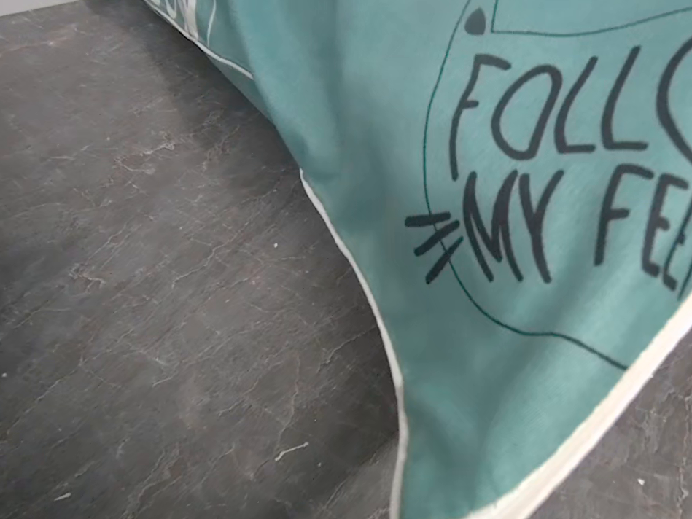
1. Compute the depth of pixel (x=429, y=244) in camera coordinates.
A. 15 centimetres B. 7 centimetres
A.
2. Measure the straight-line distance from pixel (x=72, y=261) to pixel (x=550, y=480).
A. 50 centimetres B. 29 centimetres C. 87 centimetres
B.
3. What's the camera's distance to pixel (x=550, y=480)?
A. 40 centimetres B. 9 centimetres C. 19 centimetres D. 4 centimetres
B.
